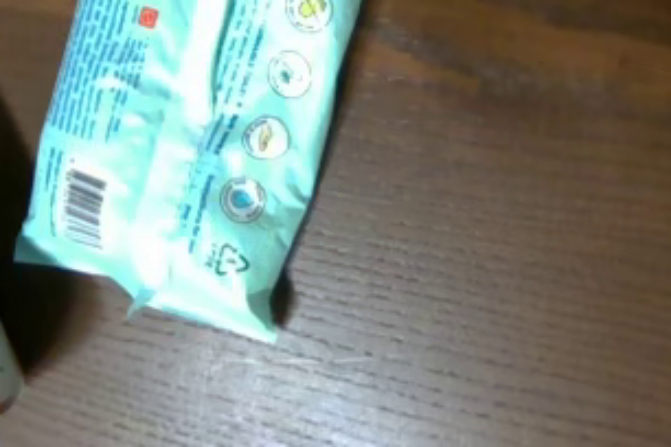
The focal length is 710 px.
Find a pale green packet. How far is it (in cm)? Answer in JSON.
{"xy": [185, 134], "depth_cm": 19.5}
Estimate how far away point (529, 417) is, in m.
0.204
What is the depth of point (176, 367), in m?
0.226
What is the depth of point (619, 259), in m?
0.194
